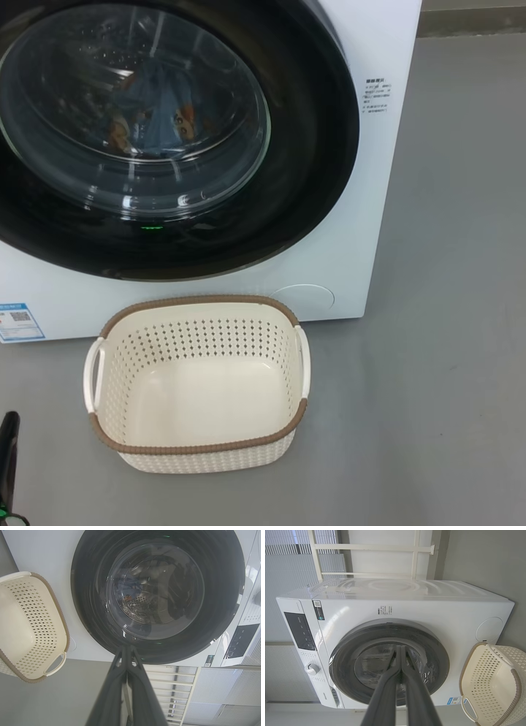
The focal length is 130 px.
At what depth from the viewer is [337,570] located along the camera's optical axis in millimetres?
1134

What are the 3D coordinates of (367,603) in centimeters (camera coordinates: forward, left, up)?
(41.3, 8.7, 7.5)

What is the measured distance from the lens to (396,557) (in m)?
1.062

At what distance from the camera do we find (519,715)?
32.7 centimetres

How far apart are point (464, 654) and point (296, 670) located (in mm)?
1873

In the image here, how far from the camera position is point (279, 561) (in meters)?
1.057

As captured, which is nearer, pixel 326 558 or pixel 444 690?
pixel 444 690

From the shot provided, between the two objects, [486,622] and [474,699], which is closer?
[486,622]

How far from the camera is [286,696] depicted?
183.0 cm

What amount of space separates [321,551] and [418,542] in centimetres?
76.4

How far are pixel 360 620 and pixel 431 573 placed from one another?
0.805 meters

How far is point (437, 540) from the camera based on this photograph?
897mm

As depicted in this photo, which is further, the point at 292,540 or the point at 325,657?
the point at 292,540

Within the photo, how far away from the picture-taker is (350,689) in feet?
1.847

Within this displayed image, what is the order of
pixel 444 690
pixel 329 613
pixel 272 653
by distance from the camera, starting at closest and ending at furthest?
pixel 329 613, pixel 444 690, pixel 272 653

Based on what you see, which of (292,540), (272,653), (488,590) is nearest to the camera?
(488,590)

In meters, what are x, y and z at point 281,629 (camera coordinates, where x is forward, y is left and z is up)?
(1.353, 1.180, -0.016)

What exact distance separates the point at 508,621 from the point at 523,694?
0.278 metres

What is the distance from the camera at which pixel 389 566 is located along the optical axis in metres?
1.097

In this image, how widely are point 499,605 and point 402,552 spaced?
85.5 cm

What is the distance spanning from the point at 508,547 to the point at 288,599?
2.575ft

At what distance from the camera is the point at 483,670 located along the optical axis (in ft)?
1.777

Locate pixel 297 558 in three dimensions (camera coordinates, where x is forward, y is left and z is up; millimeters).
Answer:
(1051, 788, 563)
